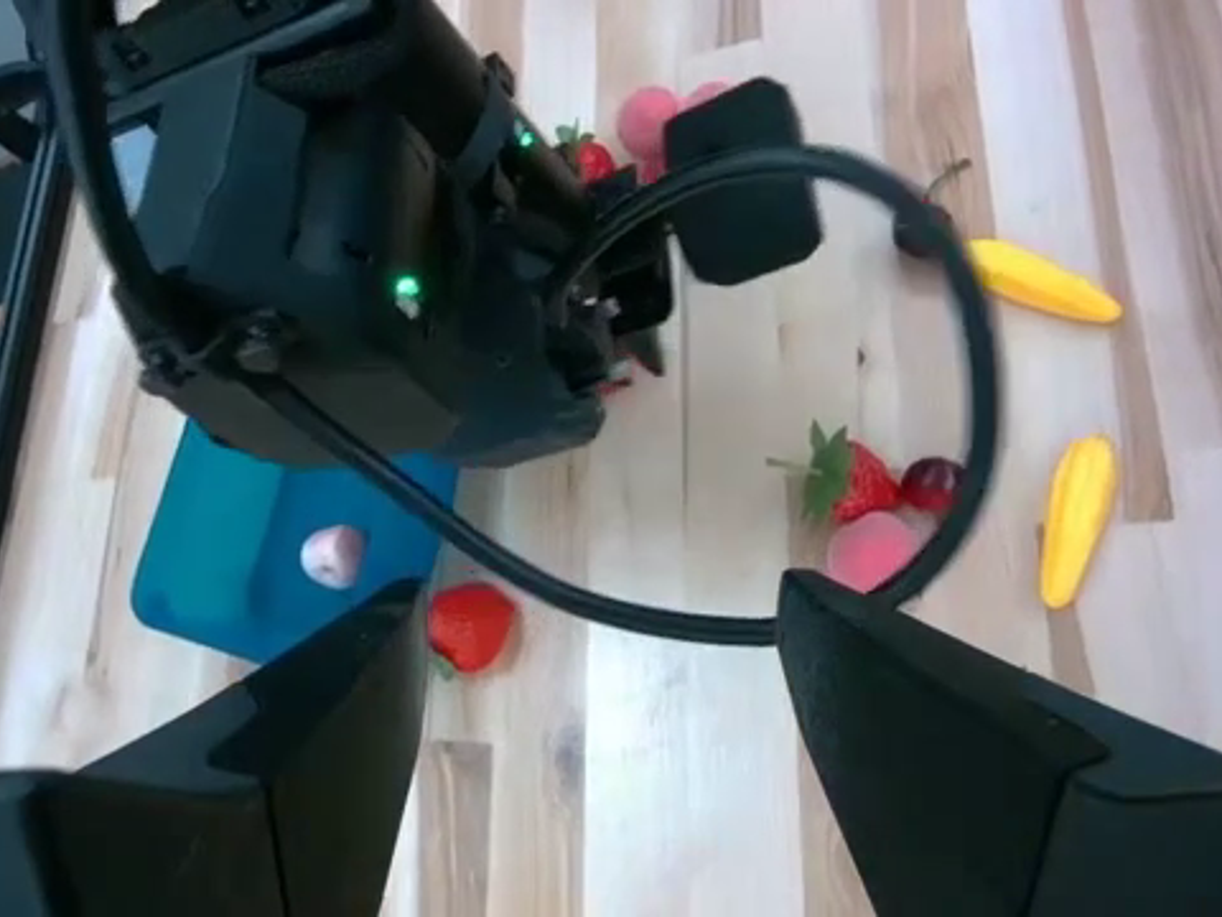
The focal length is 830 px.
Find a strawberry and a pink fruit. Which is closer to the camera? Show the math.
Strawberry: at (472, 610), depth ≈ 36.4 cm
Pink fruit: at (874, 546), depth ≈ 30.9 cm
Comparison: 30.9 < 36.4
Closer: pink fruit
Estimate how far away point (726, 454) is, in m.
0.363
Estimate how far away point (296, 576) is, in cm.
43.4
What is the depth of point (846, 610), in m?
0.091
